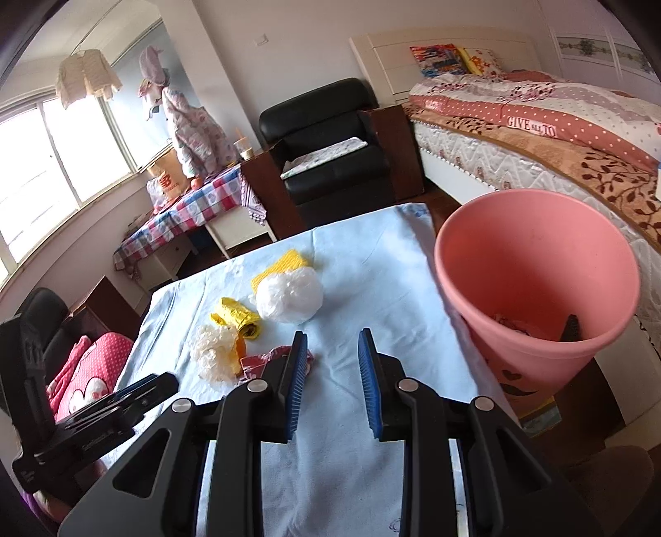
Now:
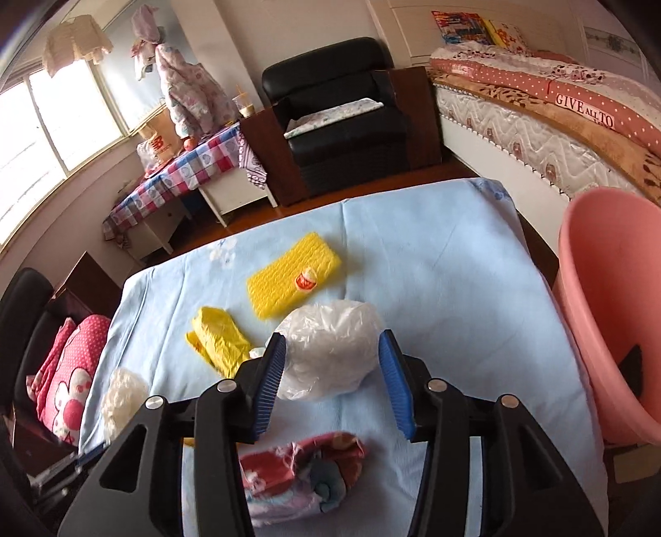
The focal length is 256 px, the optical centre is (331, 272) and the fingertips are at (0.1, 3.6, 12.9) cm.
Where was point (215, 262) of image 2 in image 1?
[228, 273]
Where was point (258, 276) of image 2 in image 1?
[258, 277]
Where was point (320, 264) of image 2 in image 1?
[297, 269]
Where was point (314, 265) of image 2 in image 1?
[293, 270]
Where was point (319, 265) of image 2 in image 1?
[296, 269]
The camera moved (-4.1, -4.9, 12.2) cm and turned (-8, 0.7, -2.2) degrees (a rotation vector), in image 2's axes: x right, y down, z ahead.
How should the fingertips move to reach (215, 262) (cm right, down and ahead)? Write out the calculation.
In image 1: (228, 273)
Lens distortion: small
Corrected for the turn = (228, 273) rotated by (8, -0.7, 2.2) degrees = (224, 233)
Shift in y = 233 - 262 = -29 px
Pixels from centre = 233 - 272 = -39 px
Depth = (focal length · move down - pixels from centre · move ahead) / shift = (256 · (-4.9) - (-39) · 12.2) / (-29) = (-1254.4 - (-475.8)) / (-29) = -778.6 / (-29) = 26.8 cm
Right of the camera ≈ -13.2 cm
Down from the camera ≈ -1.2 cm
Offset = (right, down, depth) - fingertips = (-13.2, -1.2, 26.8) - (0.1, 3.6, 12.9) = (-13.3, -4.8, 13.9) cm
Would closing now pinch that exact spot? no
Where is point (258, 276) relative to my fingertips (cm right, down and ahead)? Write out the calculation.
In image 1: (258, 277)
Lens distortion: small
Corrected for the turn = (258, 277) rotated by (8, -0.7, 2.2) degrees = (255, 238)
Shift in y = 238 - 276 = -38 px
Pixels from centre = 238 - 272 = -34 px
Depth = (focal length · move down - pixels from centre · move ahead) / shift = (256 · (-4.9) - (-34) · 12.2) / (-38) = (-1254.4 - (-414.8)) / (-38) = -839.6 / (-38) = 22.1 cm
Right of the camera ≈ -6.5 cm
Down from the camera ≈ 0.4 cm
Offset = (right, down, depth) - fingertips = (-6.5, 0.4, 22.1) - (0.1, 3.6, 12.9) = (-6.6, -3.2, 9.2) cm
Would closing now pinch that exact spot? no
